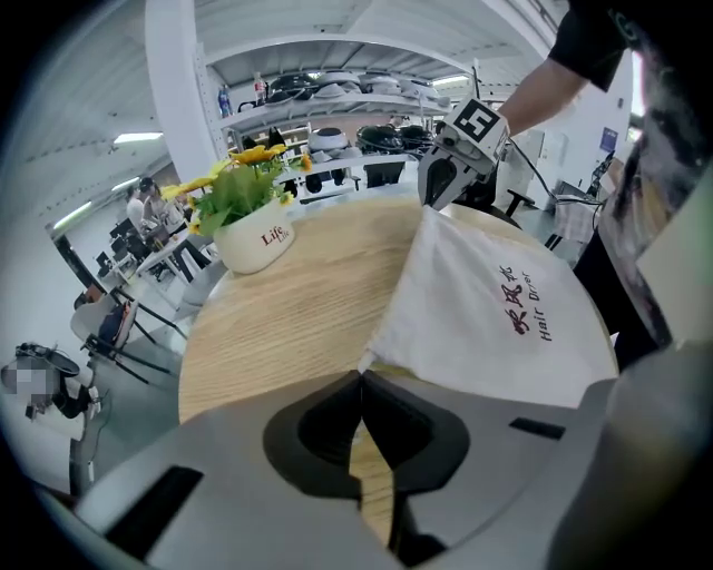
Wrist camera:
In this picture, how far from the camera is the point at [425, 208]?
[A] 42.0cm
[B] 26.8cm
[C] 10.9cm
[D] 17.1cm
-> [B]
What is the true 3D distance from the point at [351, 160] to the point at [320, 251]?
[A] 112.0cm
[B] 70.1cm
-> [A]
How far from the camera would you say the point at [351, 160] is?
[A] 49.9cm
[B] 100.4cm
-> [B]
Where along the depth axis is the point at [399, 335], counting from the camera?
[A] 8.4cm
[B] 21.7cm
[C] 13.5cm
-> [C]
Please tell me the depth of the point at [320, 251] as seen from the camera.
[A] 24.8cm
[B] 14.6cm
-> [A]
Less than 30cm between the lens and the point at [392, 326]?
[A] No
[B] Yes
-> [B]
